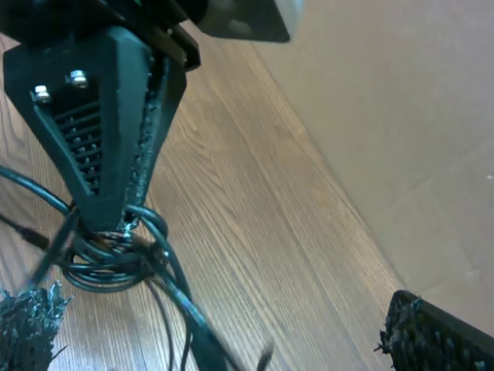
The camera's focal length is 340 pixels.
From the viewpoint of this photo, the coil located at (106,260) is 14 centimeters away.
The arm's lateral step to align the jaws with the coil located at (106,260) is 5 centimeters to the left.
